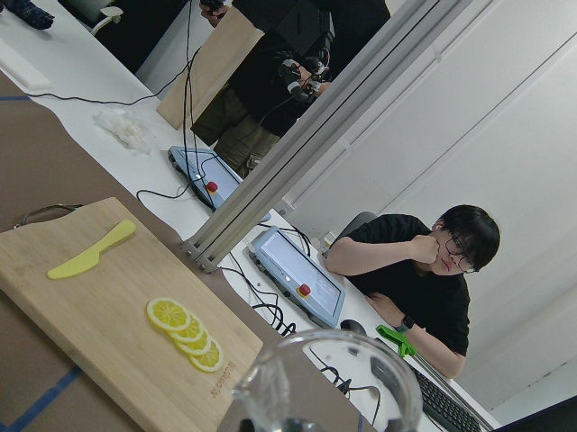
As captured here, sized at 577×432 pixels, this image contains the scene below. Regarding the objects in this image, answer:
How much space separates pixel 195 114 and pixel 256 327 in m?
0.845

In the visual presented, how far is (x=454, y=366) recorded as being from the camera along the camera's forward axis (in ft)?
4.510

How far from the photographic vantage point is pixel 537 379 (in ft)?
6.530

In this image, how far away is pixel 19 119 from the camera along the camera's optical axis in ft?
2.126

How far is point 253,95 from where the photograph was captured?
158.3cm

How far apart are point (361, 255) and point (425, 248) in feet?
0.672

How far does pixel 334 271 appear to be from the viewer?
52.72 inches

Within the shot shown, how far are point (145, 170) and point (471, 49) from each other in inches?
76.98

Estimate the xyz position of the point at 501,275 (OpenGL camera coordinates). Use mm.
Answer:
(1290, -373, -2534)

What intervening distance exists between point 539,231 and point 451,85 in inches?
39.32

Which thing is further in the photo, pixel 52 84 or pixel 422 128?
pixel 422 128

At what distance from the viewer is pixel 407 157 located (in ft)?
8.042

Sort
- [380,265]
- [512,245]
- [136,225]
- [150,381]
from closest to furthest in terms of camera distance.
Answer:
1. [150,381]
2. [136,225]
3. [380,265]
4. [512,245]

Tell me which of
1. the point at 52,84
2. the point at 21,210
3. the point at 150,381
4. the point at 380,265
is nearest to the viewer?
the point at 150,381

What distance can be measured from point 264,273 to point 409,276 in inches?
23.91

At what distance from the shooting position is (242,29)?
3.896 ft

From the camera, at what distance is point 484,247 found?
1266 mm

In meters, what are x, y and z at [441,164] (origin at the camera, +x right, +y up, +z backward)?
(0.880, 0.293, -2.419)

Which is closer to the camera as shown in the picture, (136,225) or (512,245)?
(136,225)

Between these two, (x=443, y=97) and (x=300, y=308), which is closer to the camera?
(x=300, y=308)

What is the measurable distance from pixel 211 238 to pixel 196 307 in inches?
4.71

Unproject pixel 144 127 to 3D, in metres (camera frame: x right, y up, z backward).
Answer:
(-0.387, 0.233, -1.113)

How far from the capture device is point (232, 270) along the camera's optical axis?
96.0 cm
